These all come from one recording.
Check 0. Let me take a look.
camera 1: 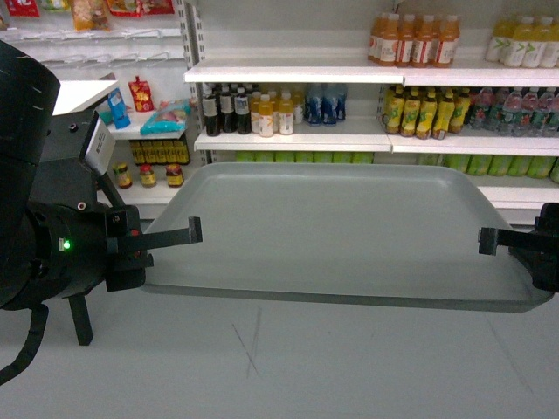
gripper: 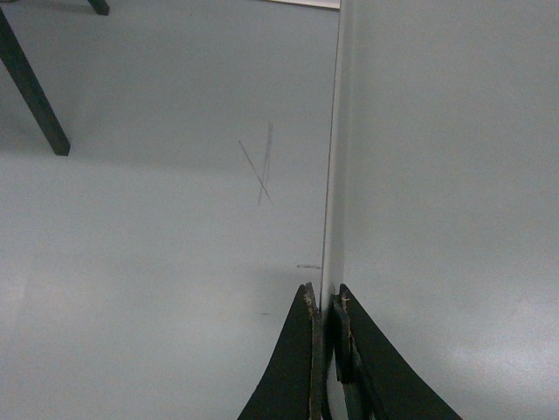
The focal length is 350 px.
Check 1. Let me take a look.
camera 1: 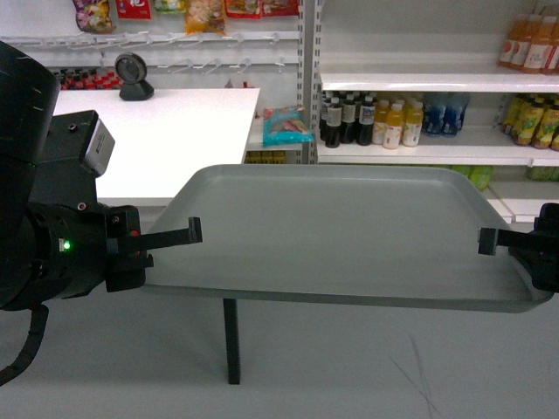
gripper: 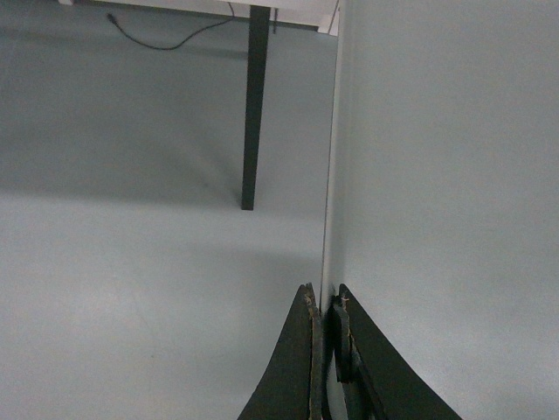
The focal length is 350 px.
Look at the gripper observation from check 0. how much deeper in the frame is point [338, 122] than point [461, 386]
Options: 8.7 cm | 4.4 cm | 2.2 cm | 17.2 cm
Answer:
2.2 cm
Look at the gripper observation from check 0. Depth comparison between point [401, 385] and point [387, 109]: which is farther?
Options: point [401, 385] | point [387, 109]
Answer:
point [387, 109]
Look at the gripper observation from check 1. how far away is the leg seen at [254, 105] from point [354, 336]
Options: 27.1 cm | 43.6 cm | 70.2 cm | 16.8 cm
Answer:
70.2 cm
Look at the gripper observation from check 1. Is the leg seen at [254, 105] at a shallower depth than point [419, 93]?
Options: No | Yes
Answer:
No
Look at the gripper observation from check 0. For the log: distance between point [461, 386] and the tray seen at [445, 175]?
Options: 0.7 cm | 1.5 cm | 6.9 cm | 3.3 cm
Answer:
6.9 cm
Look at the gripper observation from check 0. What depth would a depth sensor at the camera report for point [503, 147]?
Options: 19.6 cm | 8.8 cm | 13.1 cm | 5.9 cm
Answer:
13.1 cm
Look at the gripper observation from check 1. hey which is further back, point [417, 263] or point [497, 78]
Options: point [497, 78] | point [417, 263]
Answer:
point [497, 78]
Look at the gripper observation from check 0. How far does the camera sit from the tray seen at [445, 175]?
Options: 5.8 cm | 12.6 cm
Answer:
12.6 cm
